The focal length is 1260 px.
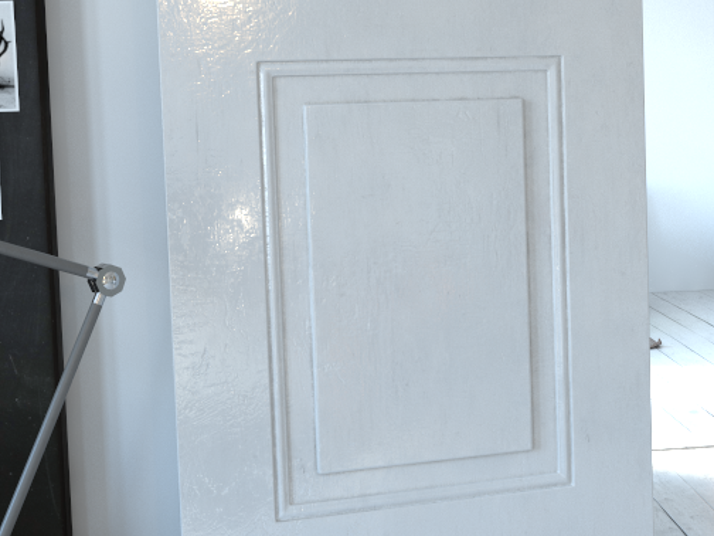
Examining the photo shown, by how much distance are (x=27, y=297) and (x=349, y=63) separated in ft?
1.77

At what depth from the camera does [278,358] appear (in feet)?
5.50

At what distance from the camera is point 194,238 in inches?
64.4

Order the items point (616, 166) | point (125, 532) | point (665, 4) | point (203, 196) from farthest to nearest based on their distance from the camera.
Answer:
1. point (665, 4)
2. point (125, 532)
3. point (616, 166)
4. point (203, 196)

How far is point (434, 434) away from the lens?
5.68 feet

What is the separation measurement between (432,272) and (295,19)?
385mm

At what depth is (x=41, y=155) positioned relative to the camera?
1.73 m

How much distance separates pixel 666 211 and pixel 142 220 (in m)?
7.59

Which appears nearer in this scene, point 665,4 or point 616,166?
point 616,166

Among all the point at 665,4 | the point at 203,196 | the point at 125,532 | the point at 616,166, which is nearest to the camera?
the point at 203,196

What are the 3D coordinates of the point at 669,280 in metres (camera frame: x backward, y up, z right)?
(-9.01, -0.09, 2.27)

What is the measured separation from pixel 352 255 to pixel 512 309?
239 millimetres

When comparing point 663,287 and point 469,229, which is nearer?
point 469,229

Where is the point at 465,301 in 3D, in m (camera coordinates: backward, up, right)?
(-1.72, -0.05, 0.15)

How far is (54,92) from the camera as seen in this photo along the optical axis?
5.82 feet

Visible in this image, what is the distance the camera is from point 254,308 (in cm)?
166

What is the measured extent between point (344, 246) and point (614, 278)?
1.28 feet

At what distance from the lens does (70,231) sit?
1.80 meters

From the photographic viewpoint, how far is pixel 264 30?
5.31 feet

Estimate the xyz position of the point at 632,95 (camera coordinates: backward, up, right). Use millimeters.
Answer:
(-1733, 242, 387)

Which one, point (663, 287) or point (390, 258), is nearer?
point (390, 258)

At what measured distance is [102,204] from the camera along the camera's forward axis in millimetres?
1796

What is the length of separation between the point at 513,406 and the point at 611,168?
36 centimetres
